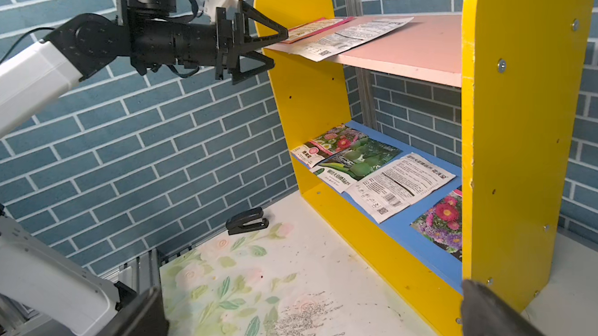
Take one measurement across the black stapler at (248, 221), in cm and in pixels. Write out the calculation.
Physical span ≈ 9.7 cm
Edge pixels: (226, 228), (263, 217)
Apparent span = √((263 − 226)² + (228 − 217)²) = 39 px
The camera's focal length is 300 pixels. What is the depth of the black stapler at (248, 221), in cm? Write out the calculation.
Distance from the camera = focal length × physical span / apparent span = 300 × 9.7 / 39 = 74.6 cm
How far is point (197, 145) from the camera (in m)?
0.775
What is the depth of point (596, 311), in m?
0.450
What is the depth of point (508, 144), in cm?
30.9
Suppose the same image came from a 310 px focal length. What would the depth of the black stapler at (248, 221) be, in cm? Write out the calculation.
Distance from the camera = focal length × physical span / apparent span = 310 × 9.7 / 39 = 77.1 cm
